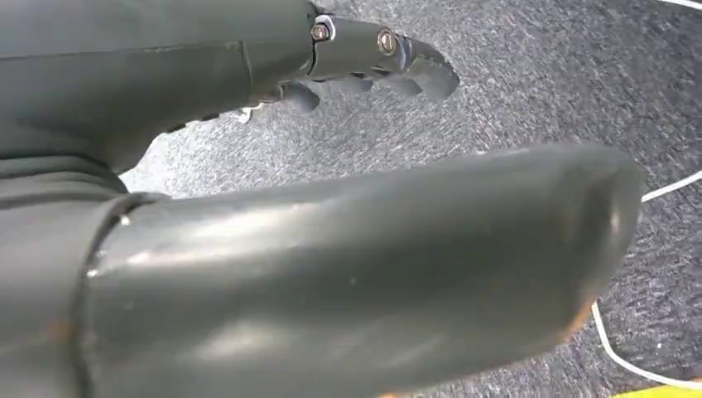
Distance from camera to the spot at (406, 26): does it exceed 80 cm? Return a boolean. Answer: false
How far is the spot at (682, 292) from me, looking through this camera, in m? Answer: about 0.362 m
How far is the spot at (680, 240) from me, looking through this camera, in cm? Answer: about 37.0 cm
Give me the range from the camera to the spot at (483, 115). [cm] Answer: about 51.3 cm
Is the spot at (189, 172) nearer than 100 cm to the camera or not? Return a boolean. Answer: true
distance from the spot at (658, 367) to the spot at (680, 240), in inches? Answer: about 5.2 in
